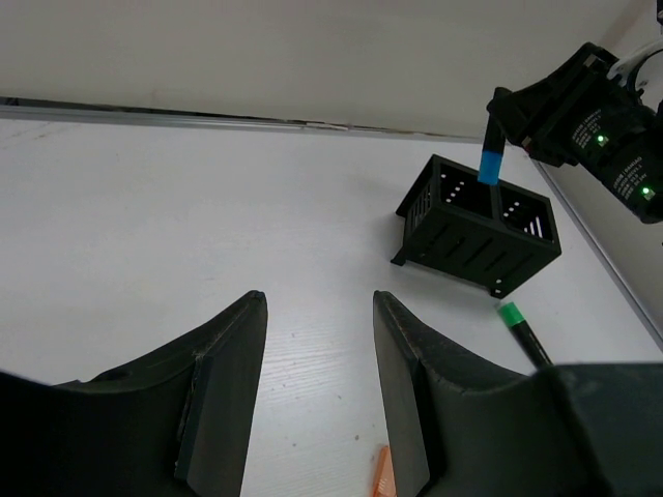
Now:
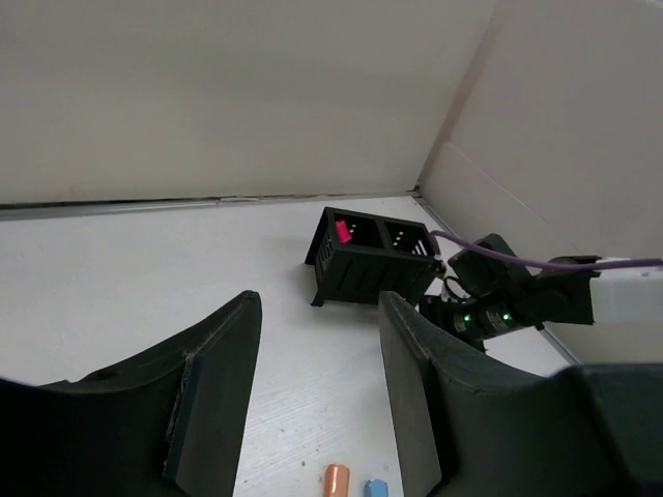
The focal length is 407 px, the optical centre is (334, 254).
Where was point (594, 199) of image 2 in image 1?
out of view
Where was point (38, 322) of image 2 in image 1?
[109, 237]
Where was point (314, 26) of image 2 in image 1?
out of view
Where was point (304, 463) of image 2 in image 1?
[357, 437]
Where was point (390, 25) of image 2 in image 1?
out of view
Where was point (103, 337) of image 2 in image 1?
[169, 263]
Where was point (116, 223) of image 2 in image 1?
[196, 138]
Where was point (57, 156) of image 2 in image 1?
[142, 56]
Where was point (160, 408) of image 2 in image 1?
on the gripper
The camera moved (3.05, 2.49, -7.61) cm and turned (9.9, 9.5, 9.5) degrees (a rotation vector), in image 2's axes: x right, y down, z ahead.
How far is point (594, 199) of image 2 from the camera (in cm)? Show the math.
Match in image 1: out of view, so can't triangulate
Estimated depth ≈ 76.3 cm
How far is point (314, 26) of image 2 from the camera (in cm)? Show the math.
Match in image 1: out of view, so can't triangulate
Estimated depth ≈ 67.9 cm
